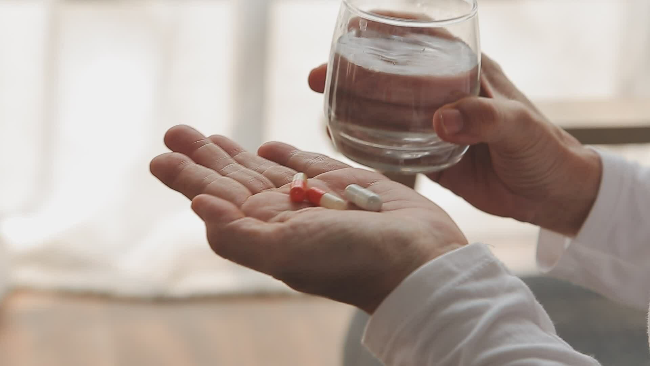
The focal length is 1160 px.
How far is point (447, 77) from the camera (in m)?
0.60
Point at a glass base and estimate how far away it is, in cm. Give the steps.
Pixel: (399, 154)
Endpoints: (337, 148), (460, 159)
Apparent size = √((460 - 337)² + (159 - 148)²) = 123 px
Actual size ≈ 6.8 cm
Distance = focal length · actual size / apparent size = 1160 · 6.8 / 123 = 64.1 cm
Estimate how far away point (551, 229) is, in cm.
78.4
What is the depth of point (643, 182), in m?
0.78
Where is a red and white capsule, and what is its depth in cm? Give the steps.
Pixel: (325, 199)
Endpoints: (307, 192), (347, 207)
Apparent size = √((347 - 307)² + (207 - 192)²) = 43 px
Actual size ≈ 2.2 cm
Distance = focal length · actual size / apparent size = 1160 · 2.2 / 43 = 59.3 cm
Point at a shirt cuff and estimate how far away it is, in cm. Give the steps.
Pixel: (421, 293)
Endpoints: (363, 341), (483, 245)
Apparent size = √((483 - 363)² + (341 - 245)²) = 154 px
Actual size ≈ 7.7 cm
Distance = focal length · actual size / apparent size = 1160 · 7.7 / 154 = 58.0 cm
